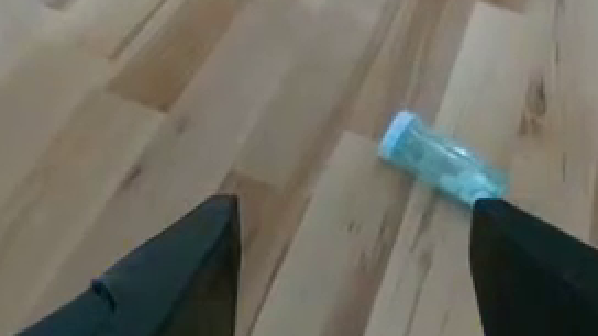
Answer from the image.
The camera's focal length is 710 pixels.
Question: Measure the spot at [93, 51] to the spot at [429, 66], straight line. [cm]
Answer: Around 19.1 centimetres.

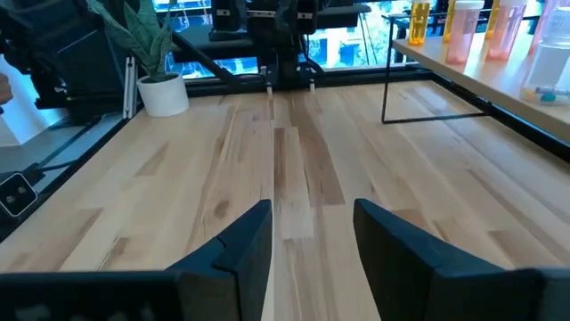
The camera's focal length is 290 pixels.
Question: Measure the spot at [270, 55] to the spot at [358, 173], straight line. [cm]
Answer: Around 52.1 centimetres.

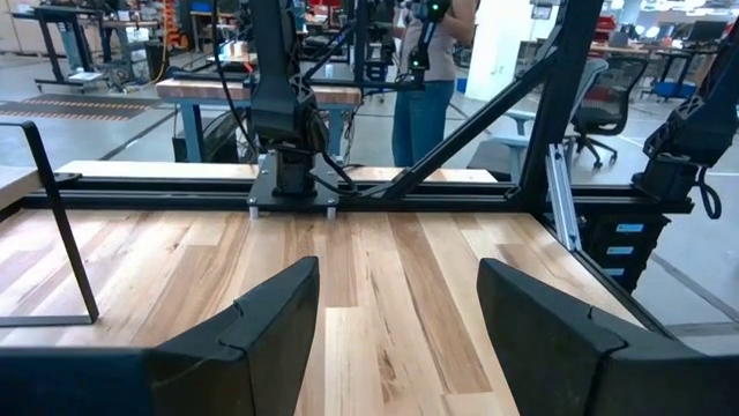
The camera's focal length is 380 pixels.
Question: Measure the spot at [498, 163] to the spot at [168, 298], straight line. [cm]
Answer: Around 166.4 centimetres.

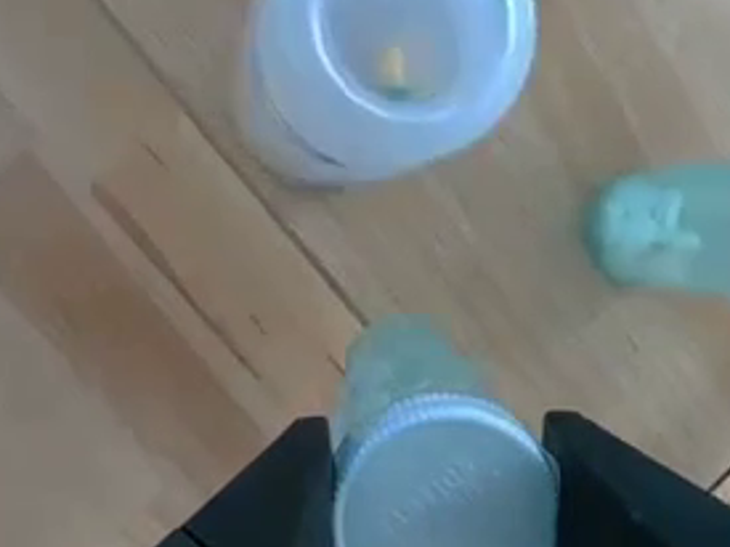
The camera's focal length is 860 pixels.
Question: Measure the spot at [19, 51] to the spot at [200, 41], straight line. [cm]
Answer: Around 15.5 centimetres.

